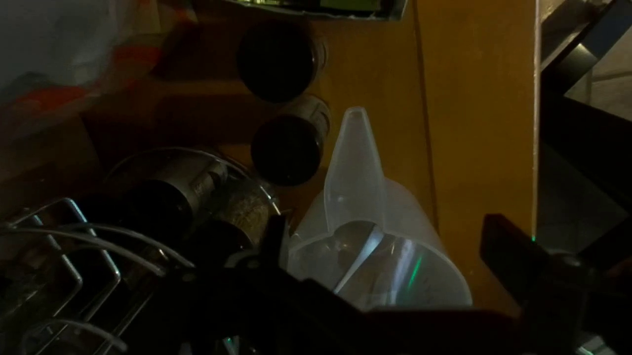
Depth ordering question: the surface at (x=483, y=166) in front of the surface at (x=557, y=257) relative to the camera?
A. Yes B. No
B
Could you work out the distance between the surface at (x=223, y=103) and the surface at (x=557, y=257)?
A. 0.46 m B. 0.26 m C. 0.80 m
B
Depth-wise, which is further back, the surface at (x=583, y=69) or the surface at (x=461, y=216)?
A. the surface at (x=461, y=216) B. the surface at (x=583, y=69)
B
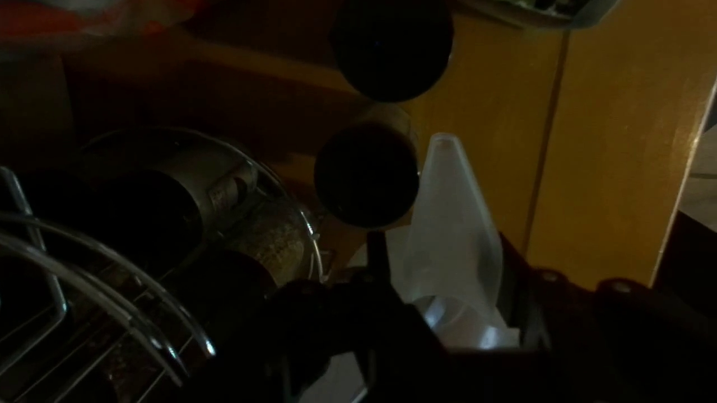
Depth ordering question: the surface at (x=626, y=127) in front of the surface at (x=147, y=19) relative to the camera?
A. No B. Yes
A
Could you work out the distance between the surface at (x=192, y=18) and the surface at (x=162, y=112)?
A. 0.02 m B. 0.06 m C. 0.03 m
B
Depth-wise, which is further back, the surface at (x=553, y=294) or the surface at (x=192, y=18)?
A. the surface at (x=192, y=18) B. the surface at (x=553, y=294)
A
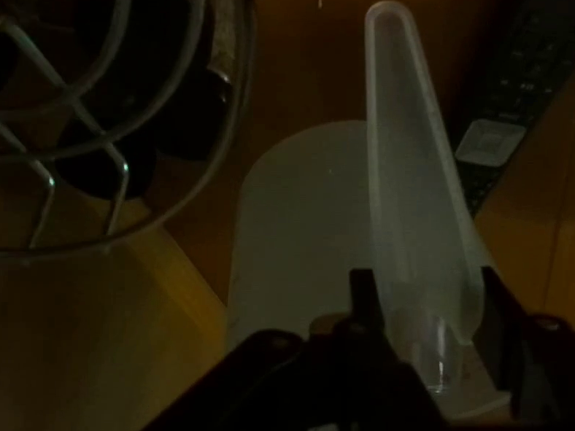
Depth ordering question: the surface at (x=554, y=300) in front of the surface at (x=17, y=402) relative to the camera?
A. No B. Yes
A
Could you work out the distance between the surface at (x=280, y=348) and the surface at (x=14, y=327)?
A. 0.36 m B. 0.14 m C. 0.22 m
C
Depth-wise, which is further back, the surface at (x=14, y=327) or the surface at (x=280, y=348)?
A. the surface at (x=280, y=348) B. the surface at (x=14, y=327)
B
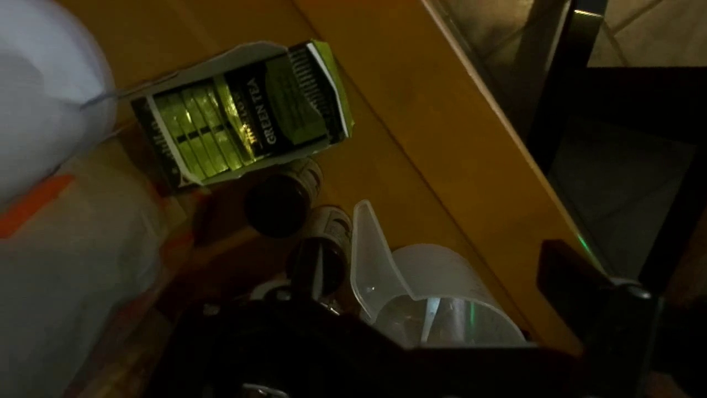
Depth ordering question: the surface at (x=78, y=303) in front of the surface at (x=252, y=253) relative to the camera?
A. Yes B. No
A
Could you work out the distance between the surface at (x=135, y=199) and the surface at (x=78, y=303)?
A. 0.15 m B. 0.08 m
B
Depth-wise, which is further back, the surface at (x=135, y=199) or the surface at (x=150, y=57)?
A. the surface at (x=135, y=199) B. the surface at (x=150, y=57)
B
